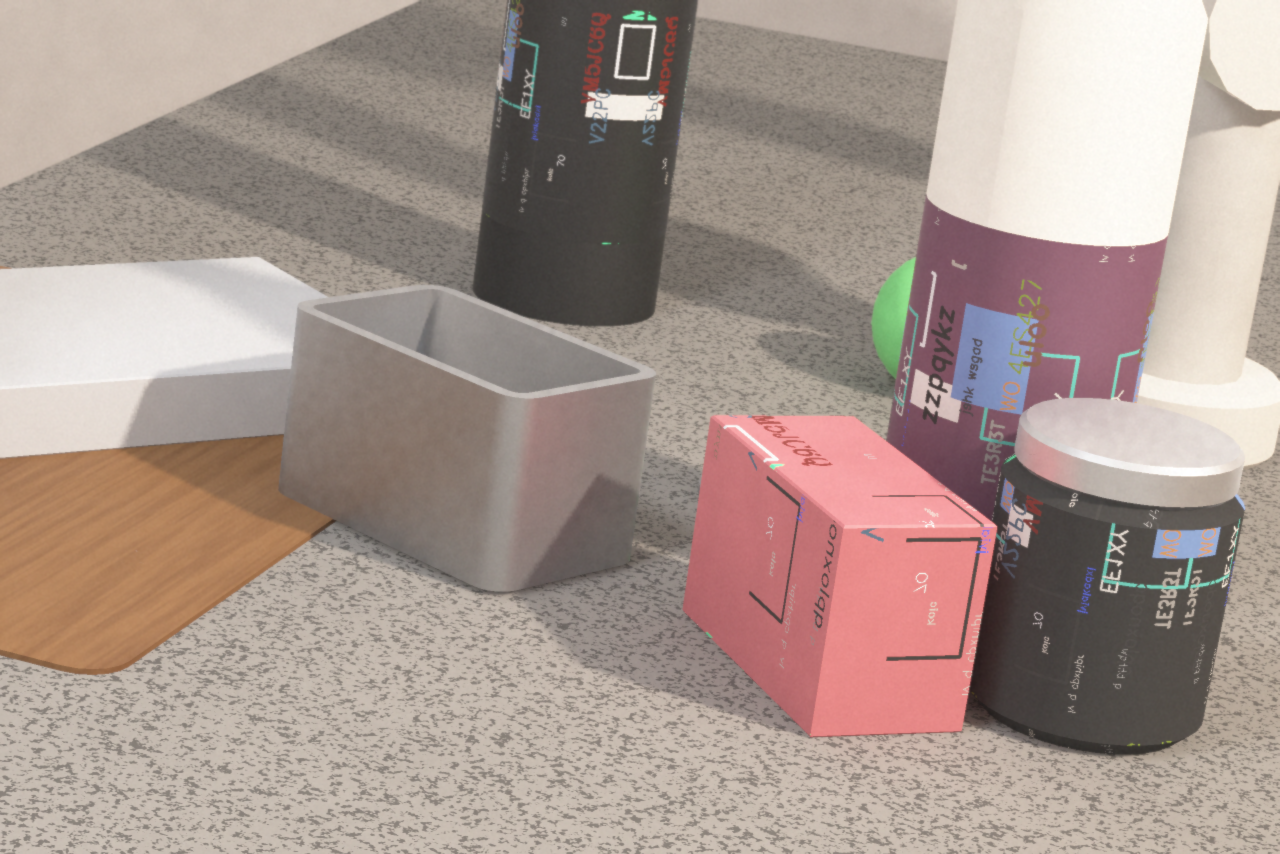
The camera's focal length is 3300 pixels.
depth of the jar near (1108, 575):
1.09 meters
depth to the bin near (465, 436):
1.18 meters
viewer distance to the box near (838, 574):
1.08 meters
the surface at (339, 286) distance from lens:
1.54 meters
